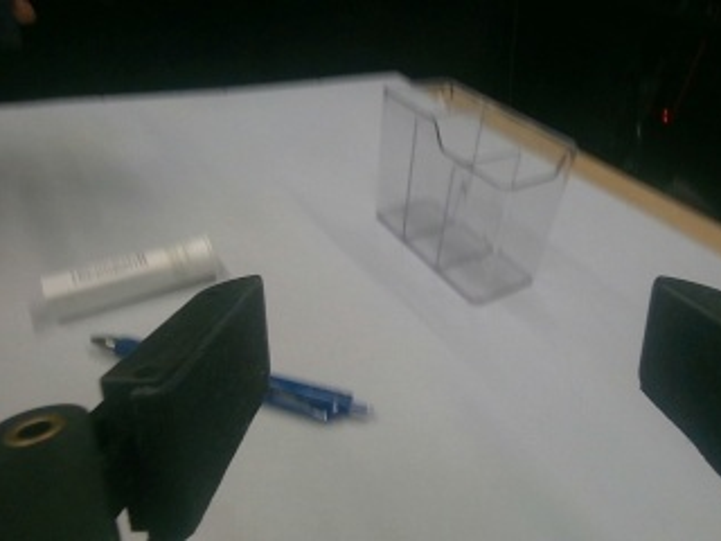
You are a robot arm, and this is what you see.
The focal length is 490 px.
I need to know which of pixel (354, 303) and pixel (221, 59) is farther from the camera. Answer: pixel (221, 59)
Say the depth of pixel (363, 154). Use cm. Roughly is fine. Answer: roughly 49 cm
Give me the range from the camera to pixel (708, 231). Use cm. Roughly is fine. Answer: roughly 44 cm
